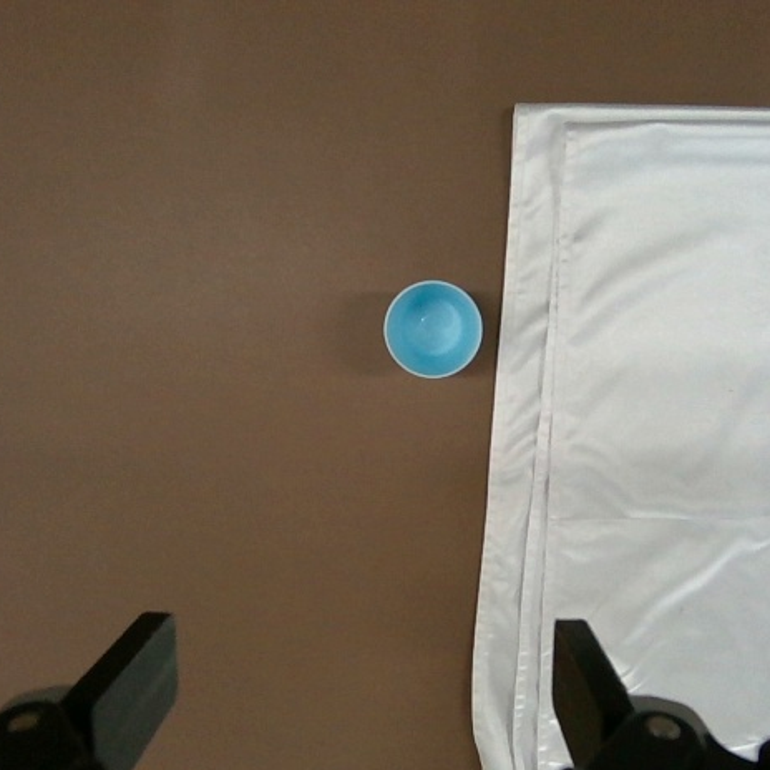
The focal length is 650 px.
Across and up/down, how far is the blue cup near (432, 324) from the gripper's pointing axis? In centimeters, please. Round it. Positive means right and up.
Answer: 3, 10
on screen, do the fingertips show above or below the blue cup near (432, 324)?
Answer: below
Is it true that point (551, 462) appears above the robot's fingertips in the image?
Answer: yes
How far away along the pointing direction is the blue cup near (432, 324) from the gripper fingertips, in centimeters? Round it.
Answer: 43
